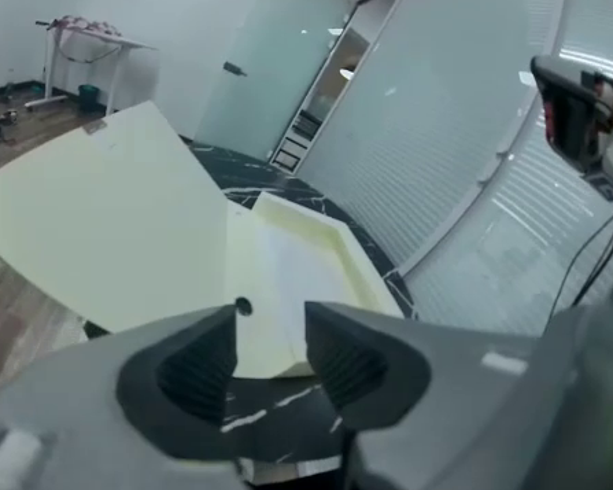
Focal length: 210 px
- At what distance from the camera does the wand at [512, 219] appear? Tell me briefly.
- The camera can't see the wand from here.
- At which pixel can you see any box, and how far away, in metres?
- [302, 261], 0.389m
